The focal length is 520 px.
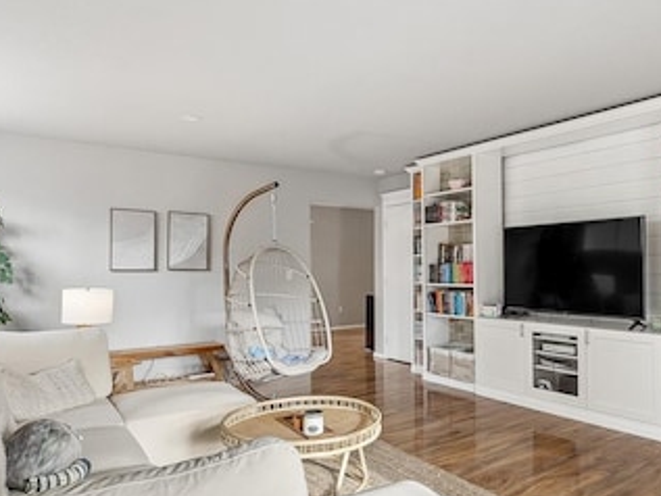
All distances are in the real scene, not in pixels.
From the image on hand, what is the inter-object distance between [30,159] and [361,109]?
3.08 meters

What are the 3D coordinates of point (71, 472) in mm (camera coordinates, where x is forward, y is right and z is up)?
(2019, -915, -822)

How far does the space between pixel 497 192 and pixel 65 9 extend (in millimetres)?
3639

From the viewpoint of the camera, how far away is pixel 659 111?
3363 millimetres

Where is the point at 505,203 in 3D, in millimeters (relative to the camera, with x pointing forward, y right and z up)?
(4896, 1748, 436)

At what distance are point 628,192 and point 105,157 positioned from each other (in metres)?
4.74

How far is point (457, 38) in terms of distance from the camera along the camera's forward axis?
2663mm

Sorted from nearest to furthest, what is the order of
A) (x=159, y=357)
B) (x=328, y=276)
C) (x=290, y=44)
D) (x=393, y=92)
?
(x=290, y=44) < (x=393, y=92) < (x=159, y=357) < (x=328, y=276)

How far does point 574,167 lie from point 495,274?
1.21 m

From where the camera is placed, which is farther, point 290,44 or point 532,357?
point 532,357

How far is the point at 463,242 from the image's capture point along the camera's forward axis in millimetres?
5248

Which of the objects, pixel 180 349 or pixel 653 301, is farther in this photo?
pixel 180 349

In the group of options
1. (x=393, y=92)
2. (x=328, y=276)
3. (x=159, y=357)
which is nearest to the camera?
(x=393, y=92)

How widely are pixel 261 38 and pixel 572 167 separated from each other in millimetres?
2891

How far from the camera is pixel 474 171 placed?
15.6 ft

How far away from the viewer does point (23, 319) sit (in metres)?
4.97

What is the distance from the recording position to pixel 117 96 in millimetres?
3872

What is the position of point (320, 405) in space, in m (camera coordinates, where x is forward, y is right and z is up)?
(3.04, -0.04, -0.93)

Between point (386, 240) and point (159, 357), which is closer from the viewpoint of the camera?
point (159, 357)

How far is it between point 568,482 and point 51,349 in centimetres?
316

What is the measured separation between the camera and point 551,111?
150 inches

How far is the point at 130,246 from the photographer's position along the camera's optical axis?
541 cm

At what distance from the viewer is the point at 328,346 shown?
4206 mm
